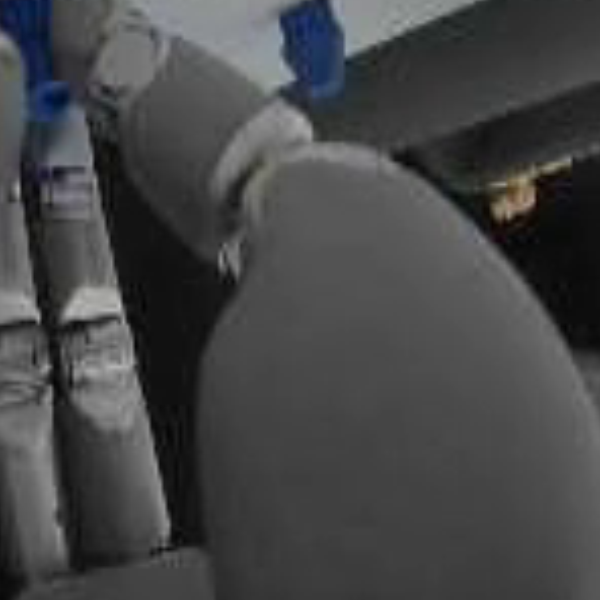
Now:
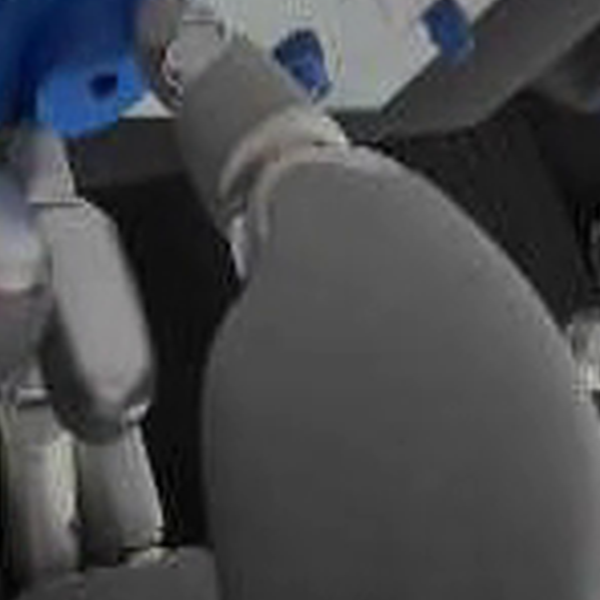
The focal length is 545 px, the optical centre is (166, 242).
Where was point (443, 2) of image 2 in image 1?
[316, 5]
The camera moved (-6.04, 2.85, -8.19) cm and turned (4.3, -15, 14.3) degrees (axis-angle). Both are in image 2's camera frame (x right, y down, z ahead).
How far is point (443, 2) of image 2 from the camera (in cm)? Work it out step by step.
In image 1: (316, 5)
Lens distortion: too large to triangulate
Depth by eye: about 23.4 cm
